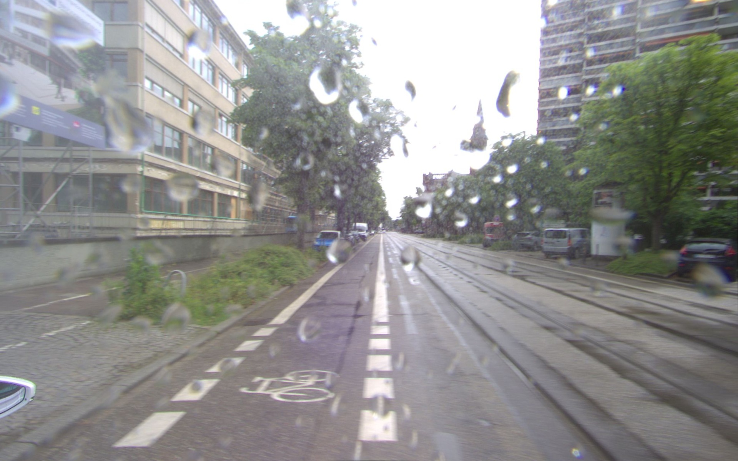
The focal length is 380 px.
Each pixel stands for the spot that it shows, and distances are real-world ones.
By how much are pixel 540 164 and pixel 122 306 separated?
3392cm

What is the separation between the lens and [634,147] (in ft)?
58.2

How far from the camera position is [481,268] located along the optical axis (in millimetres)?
16092

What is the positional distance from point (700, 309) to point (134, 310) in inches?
437

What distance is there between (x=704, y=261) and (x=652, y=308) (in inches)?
320

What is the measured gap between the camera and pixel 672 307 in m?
8.06

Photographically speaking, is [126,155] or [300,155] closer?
[300,155]

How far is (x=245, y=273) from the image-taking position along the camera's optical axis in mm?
9395

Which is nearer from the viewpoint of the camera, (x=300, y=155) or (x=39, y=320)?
(x=39, y=320)

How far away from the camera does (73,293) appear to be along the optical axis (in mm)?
7343

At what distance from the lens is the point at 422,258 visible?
68.6ft

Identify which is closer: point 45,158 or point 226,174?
point 45,158

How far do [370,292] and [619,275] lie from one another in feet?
39.6

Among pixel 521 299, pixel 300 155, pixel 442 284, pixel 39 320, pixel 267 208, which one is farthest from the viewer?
pixel 267 208

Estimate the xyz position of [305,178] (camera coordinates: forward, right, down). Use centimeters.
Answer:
(1616, -276, -245)

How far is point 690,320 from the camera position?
22.2ft

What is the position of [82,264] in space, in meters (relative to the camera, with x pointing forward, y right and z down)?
(9.35, -7.09, 0.63)

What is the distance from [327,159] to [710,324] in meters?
12.0

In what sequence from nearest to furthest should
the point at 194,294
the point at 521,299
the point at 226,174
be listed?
the point at 194,294
the point at 521,299
the point at 226,174

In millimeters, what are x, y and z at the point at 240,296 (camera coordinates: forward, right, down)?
(7641, -2613, 1150)

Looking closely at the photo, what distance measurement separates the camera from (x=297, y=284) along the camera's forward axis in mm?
10689

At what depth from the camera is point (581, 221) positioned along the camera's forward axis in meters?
42.6

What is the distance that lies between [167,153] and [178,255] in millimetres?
18581
